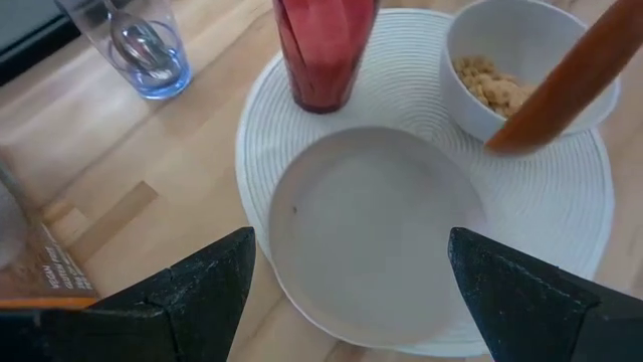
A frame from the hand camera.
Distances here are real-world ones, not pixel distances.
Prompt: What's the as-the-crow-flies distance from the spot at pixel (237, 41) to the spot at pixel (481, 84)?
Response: 261 mm

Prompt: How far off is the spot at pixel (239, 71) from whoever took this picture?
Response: 348 mm

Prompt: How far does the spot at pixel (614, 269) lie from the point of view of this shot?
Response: 285 mm

